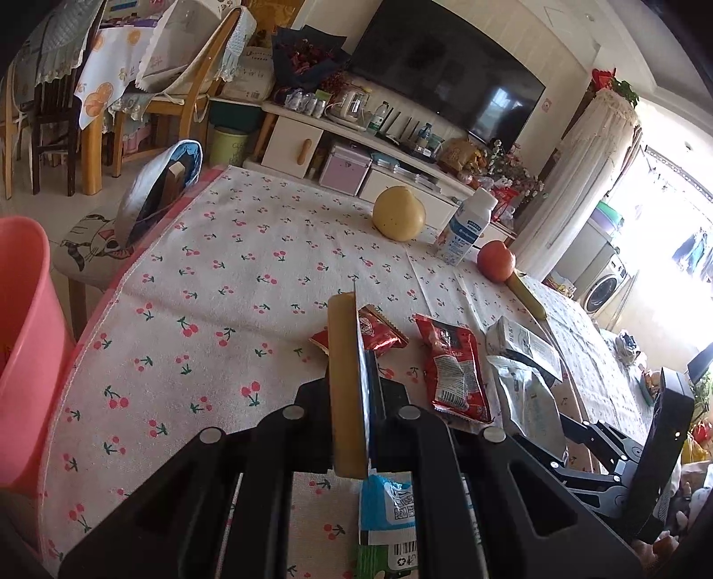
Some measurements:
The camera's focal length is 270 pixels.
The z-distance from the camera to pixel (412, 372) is 22.7 centimetres.
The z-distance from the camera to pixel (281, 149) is 122.6 centimetres.
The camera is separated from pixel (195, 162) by 42.2 centimetres.
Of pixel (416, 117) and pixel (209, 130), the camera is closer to pixel (209, 130).
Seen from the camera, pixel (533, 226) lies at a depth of 158.5 centimetres.
